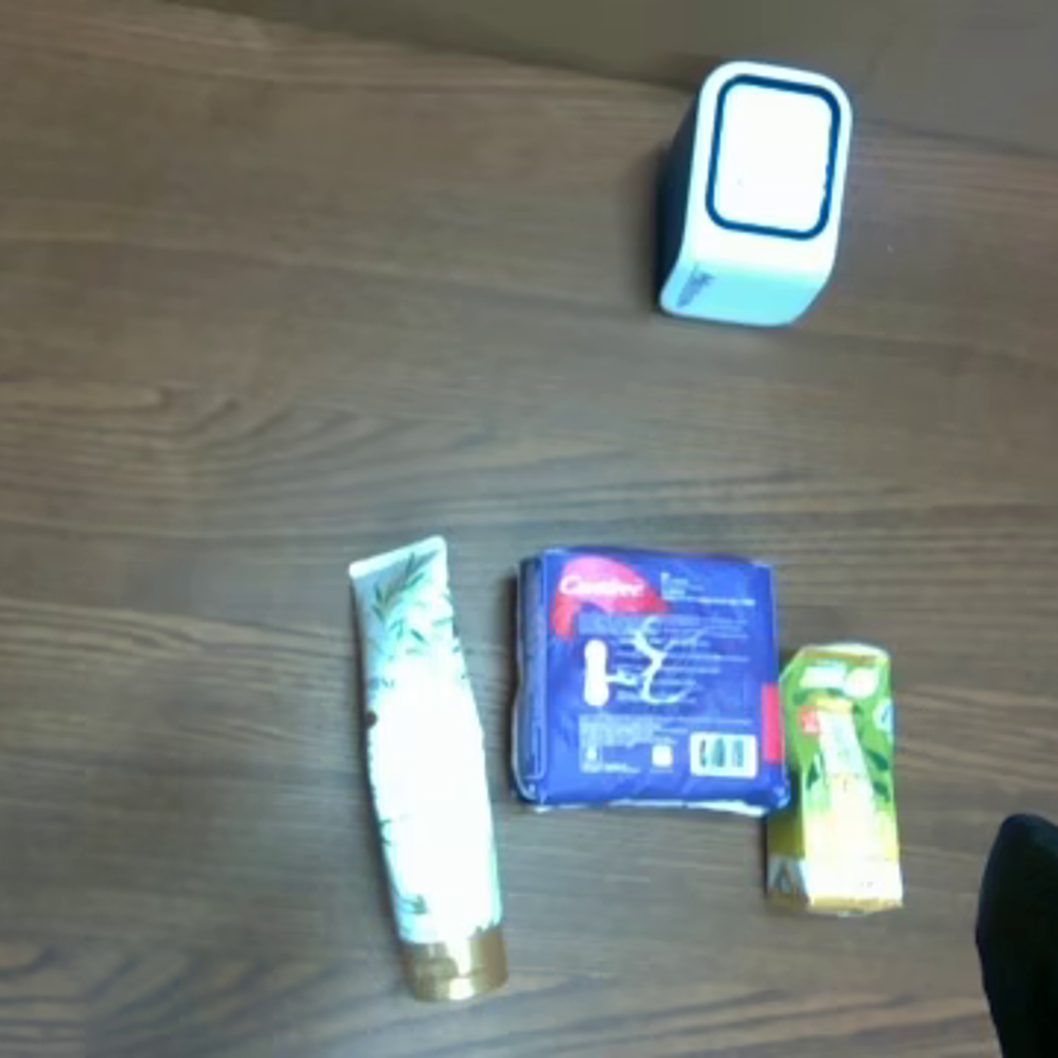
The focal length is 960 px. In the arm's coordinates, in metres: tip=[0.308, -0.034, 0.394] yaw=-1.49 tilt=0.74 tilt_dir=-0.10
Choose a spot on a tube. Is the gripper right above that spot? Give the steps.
Tube: at (424, 753)
Going straight down, the gripper lands at: (327, 808)
Offset right in the picture ~ 0.042 m
Offset up in the picture ~ 0.026 m
Picture right, in the arm's axes = (cos(yaw), sin(yaw)) = (cos(-1.49), sin(-1.49)) = (0.081, -0.997)
Picture up, in the arm's axes = (-sin(yaw), cos(yaw)) = (0.997, 0.081)
Move = offset right * picture right + offset up * picture up = 0.042 * (0.081, -0.997) + 0.026 * (0.997, 0.081) = (0.029, -0.040) m
Target = tip + move = (0.308, -0.034) + (0.029, -0.040) = (0.337, -0.074) m
Length of the move = sqrt(0.029**2 + (-0.040)**2) = 0.049 m
Lined up (within 0.02 m)? 0.049 >= 0.02, so no
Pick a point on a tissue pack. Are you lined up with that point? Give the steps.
Tissue pack: at (648, 700)
Going straight down, the gripper lands at: (327, 808)
Offset right in the picture ~ 0.148 m
Offset up in the picture ~ 0.052 m
Picture right, in the arm's axes = (cos(yaw), sin(yaw)) = (cos(-1.49), sin(-1.49)) = (0.081, -0.997)
Picture up, in the arm's axes = (-sin(yaw), cos(yaw)) = (0.997, 0.081)
Move = offset right * picture right + offset up * picture up = 0.148 * (0.081, -0.997) + 0.052 * (0.997, 0.081) = (0.064, -0.143) m
Target = tip + move = (0.308, -0.034) + (0.064, -0.143) = (0.372, -0.177) m
Length of the move = sqrt(0.064**2 + (-0.143)**2) = 0.157 m
Lined up (within 0.02 m)? 0.157 >= 0.02, so no
